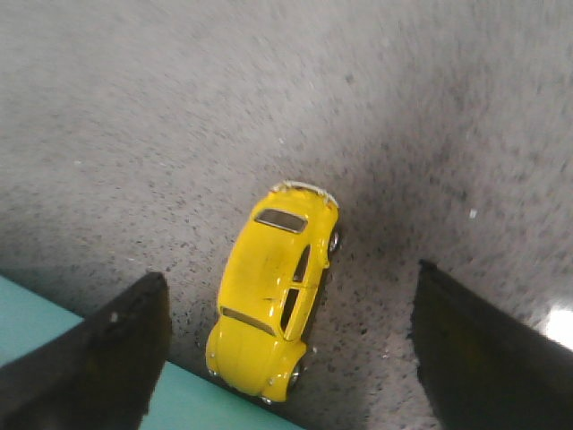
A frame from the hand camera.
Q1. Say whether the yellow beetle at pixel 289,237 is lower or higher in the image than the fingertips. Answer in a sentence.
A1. The yellow beetle at pixel 289,237 is higher in the image.

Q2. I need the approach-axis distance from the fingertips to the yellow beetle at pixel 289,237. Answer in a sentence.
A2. In the gripper's forward direction, the gap from the tips to the yellow beetle at pixel 289,237 measures 3.3 in.

